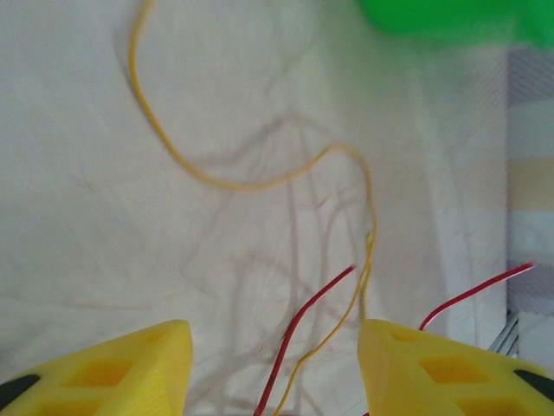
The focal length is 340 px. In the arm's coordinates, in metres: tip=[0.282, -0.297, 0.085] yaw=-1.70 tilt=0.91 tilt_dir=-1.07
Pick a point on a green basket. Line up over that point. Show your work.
Green basket: at (472, 22)
Spot straight below the gripper: (166, 301)
Error right in the image ≈ 0.138 m
Error up in the image ≈ 0.139 m
Image right, in the arm's axes = (cos(yaw), sin(yaw)) = (cos(-1.70), sin(-1.70)) = (-0.129, -0.992)
Image up, in the arm's axes = (-sin(yaw), cos(yaw)) = (0.992, -0.129)
Move = error right × image right + error up × image up = 0.138 × (-0.129, -0.992) + 0.139 × (0.992, -0.129) = (0.120, -0.155) m
Target = tip + move = (0.282, -0.297) + (0.120, -0.155) = (0.402, -0.452) m
Distance to move = √(0.120² + (-0.155)²) = 0.196 m
Lined up to begin with (within 0.02 m)? 0.196 ≥ 0.02, so no
